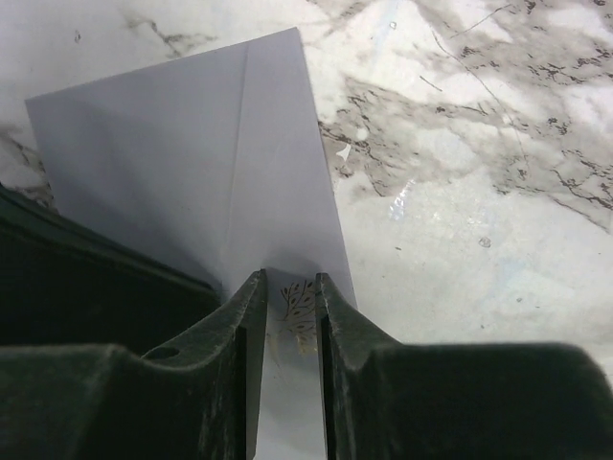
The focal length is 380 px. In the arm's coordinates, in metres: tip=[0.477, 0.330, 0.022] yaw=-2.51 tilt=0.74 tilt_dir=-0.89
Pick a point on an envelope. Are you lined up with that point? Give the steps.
Envelope: at (192, 144)
Where the gripper would land if lowered vertically: (295, 279)
Gap right in the image: about -0.038 m
Gap up in the image: about 0.054 m
Image right, in the arm's axes = (cos(yaw), sin(yaw)) = (cos(-2.51), sin(-2.51)) = (-0.807, -0.590)
Image up, in the arm's axes = (-sin(yaw), cos(yaw)) = (0.590, -0.807)
Move = gap right * image right + gap up * image up = -0.038 * (-0.807, -0.590) + 0.054 * (0.590, -0.807) = (0.063, -0.021) m
Goal = tip + move = (0.477, 0.330) + (0.063, -0.021) = (0.540, 0.309) m
Distance to move = sqrt(0.063^2 + (-0.021)^2) = 0.066 m
Lined up (within 0.02 m)? 0.066 >= 0.02, so no
